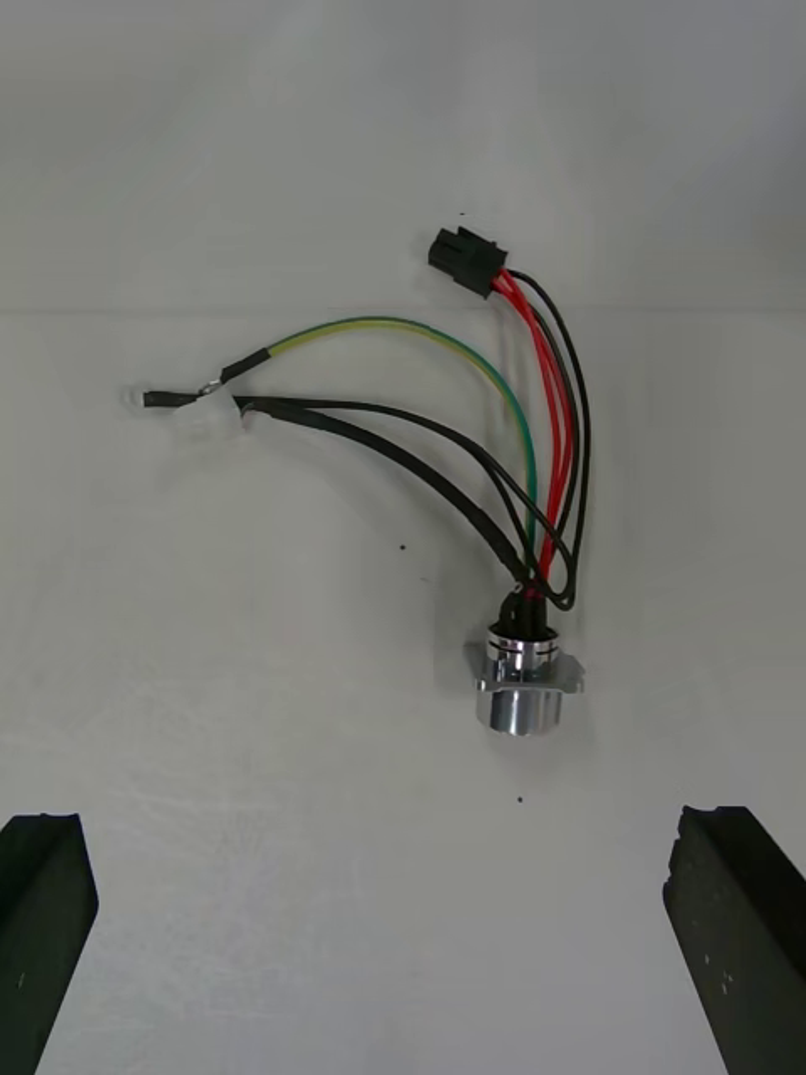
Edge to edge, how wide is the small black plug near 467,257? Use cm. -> 1.6 cm wide.
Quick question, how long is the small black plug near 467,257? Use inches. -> 1.0 in, roughly.
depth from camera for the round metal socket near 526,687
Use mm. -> That's 194 mm.
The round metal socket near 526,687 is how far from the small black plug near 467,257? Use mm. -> Looks like 143 mm.
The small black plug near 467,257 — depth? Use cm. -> It's 22.3 cm away.
